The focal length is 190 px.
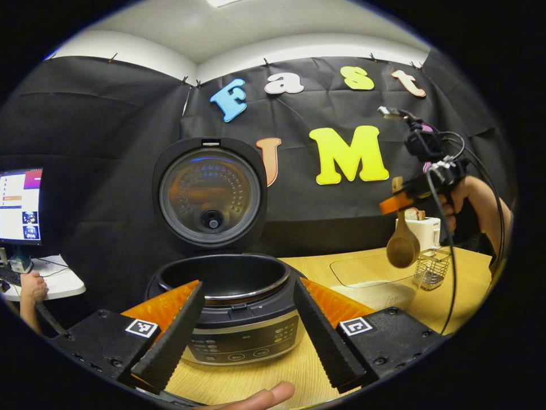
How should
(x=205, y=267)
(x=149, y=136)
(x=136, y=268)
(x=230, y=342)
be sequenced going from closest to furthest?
(x=230, y=342), (x=205, y=267), (x=136, y=268), (x=149, y=136)

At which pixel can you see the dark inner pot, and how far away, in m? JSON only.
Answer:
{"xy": [224, 273], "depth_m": 0.296}

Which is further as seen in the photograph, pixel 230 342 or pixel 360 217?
pixel 360 217

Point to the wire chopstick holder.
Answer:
[432, 267]

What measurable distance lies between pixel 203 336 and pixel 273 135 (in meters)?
0.805

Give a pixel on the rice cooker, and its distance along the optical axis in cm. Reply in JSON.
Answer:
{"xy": [242, 336], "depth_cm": 12.2}

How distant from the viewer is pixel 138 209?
652mm

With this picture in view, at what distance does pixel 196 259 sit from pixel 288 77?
1.000 m

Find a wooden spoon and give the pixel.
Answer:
(402, 245)

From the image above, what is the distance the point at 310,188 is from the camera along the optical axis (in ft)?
2.301

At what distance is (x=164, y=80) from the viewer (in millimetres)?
719

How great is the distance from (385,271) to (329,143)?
57.8 cm

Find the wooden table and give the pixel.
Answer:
(462, 285)

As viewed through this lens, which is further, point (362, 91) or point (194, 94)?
point (194, 94)

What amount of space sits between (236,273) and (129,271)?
0.669 meters

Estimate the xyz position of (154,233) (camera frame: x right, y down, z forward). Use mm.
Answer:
(-543, 153, 698)

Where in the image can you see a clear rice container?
(372, 282)

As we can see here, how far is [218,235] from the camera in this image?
1.025 feet

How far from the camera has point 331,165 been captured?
684 mm

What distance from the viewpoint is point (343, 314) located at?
8.2 cm

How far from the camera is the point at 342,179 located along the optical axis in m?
0.674

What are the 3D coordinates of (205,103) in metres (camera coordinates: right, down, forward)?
(-0.383, -0.692, 0.861)

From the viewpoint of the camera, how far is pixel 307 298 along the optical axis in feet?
0.346
